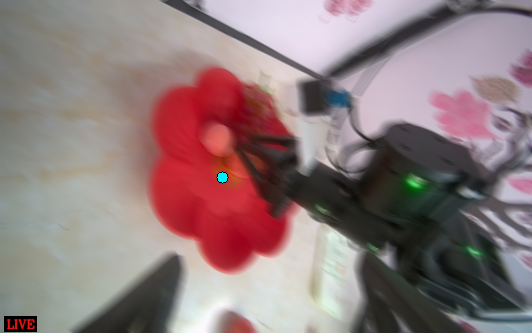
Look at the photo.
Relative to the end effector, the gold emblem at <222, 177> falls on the left.
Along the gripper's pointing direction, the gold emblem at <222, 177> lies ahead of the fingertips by 18cm.
